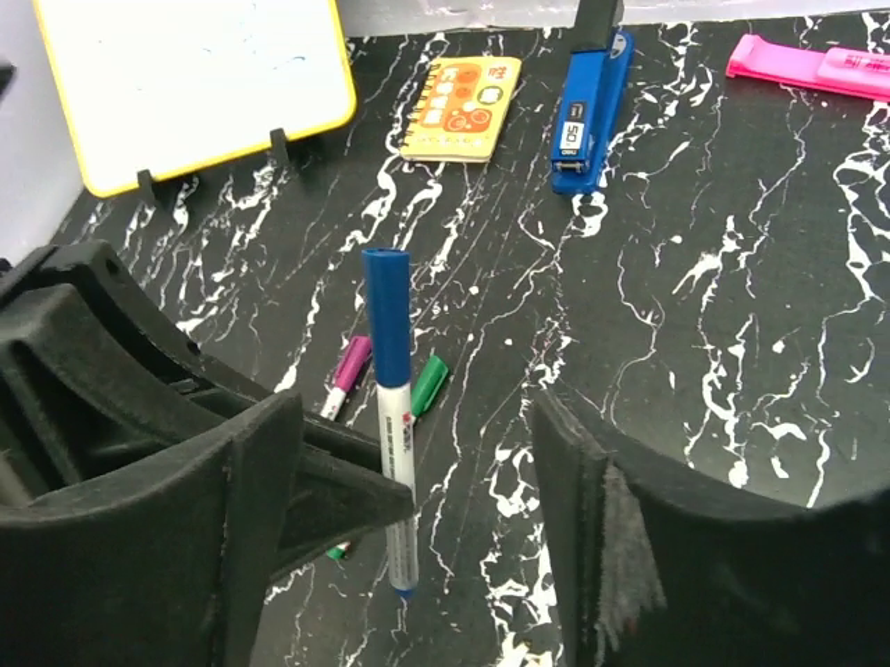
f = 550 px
Question: What distance lies between the blue pen cap and the tips of the gripper?
Options: 3.5 cm | 7.1 cm | 29.2 cm | 14.4 cm
Answer: 3.5 cm

Question: How far away does the blue stapler @ (601,47) sit from the point where this was shot?
Options: 36.8 cm | 9.5 cm | 18.7 cm
Answer: 36.8 cm

Question: do i go right to grab the blue stapler @ (601,47)?
Options: Yes | No
Answer: Yes

